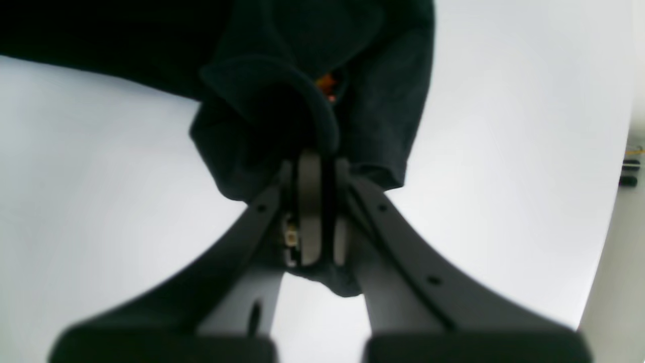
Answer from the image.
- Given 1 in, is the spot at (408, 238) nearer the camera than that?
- No.
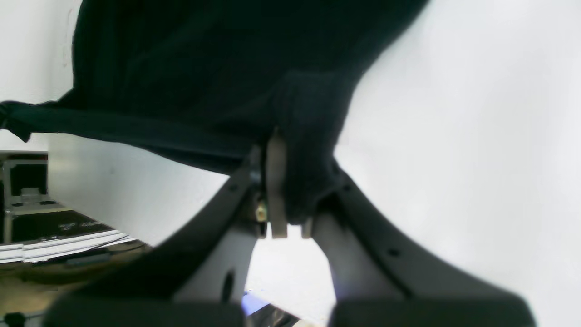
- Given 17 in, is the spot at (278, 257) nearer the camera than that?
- Yes.
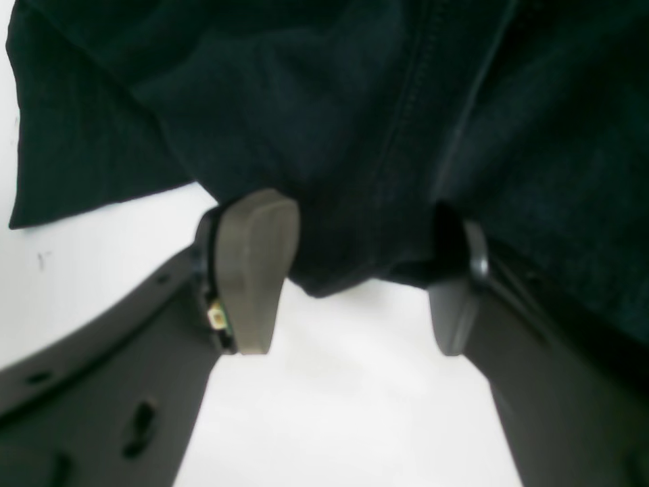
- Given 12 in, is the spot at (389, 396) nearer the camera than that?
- Yes.
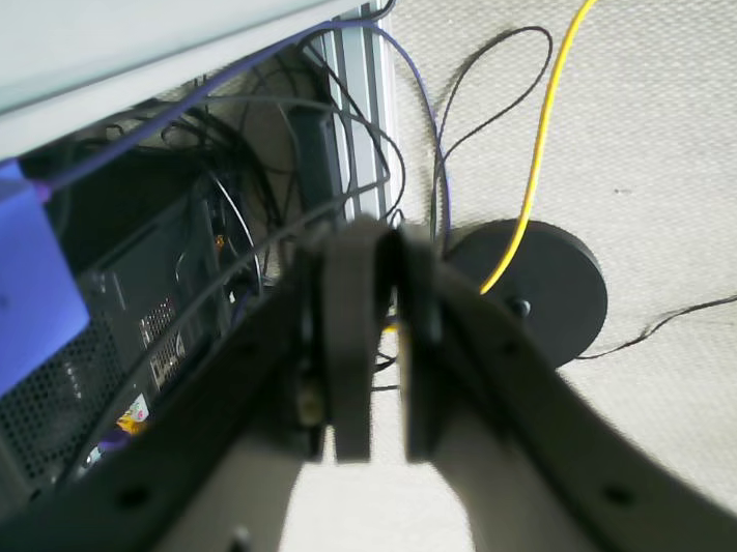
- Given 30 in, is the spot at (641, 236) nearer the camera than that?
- Yes.
